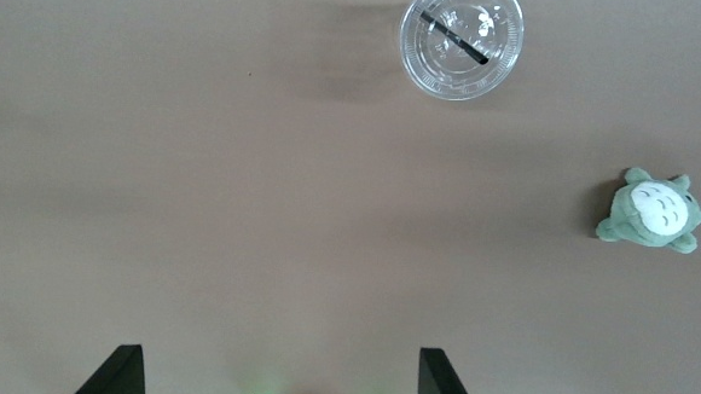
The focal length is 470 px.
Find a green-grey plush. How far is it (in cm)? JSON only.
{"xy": [654, 212], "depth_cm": 50.7}
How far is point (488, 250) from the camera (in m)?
0.596
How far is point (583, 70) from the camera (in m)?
0.516
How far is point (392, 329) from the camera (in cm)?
64.0
